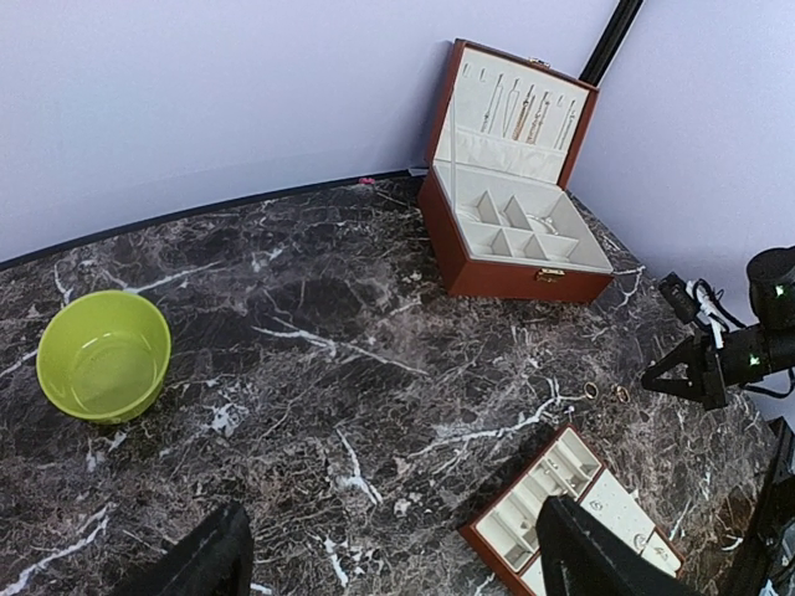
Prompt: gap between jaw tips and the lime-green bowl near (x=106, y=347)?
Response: About 32.5 centimeters straight-line.

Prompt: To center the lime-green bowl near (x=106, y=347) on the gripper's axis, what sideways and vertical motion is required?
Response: It's 24.4 centimeters left and 7.5 centimeters down in the gripper's frame.

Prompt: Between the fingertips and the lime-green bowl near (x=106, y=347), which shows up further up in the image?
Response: The lime-green bowl near (x=106, y=347) is further up in the image.

